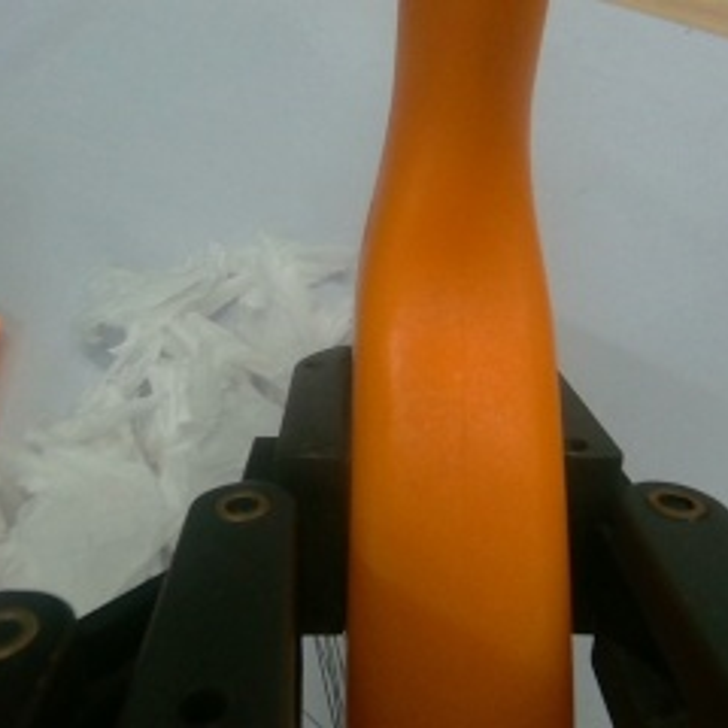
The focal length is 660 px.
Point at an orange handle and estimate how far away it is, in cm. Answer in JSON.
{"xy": [456, 562], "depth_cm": 6.8}
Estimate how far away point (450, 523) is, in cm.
7.0
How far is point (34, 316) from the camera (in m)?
0.220
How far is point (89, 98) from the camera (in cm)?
27.5
